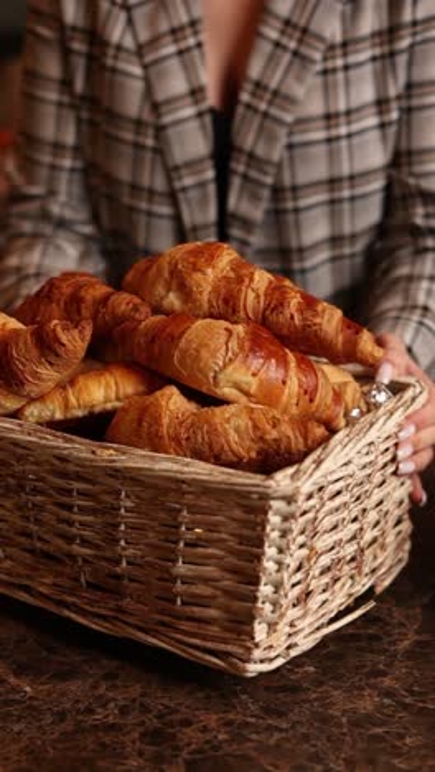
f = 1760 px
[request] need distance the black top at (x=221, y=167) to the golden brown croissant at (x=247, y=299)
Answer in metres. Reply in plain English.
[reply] Estimated: 0.4m.
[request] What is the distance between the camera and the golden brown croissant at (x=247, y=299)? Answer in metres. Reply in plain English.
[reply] Looks like 1.1m.
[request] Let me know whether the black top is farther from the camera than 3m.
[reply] No.
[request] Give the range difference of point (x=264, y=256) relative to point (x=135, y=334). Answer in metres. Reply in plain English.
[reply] The gap is 0.4m.
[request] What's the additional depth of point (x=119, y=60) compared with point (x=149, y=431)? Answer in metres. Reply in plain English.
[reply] Estimated 0.4m.
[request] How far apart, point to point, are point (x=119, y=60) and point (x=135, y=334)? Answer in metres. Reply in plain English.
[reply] About 0.5m apart.
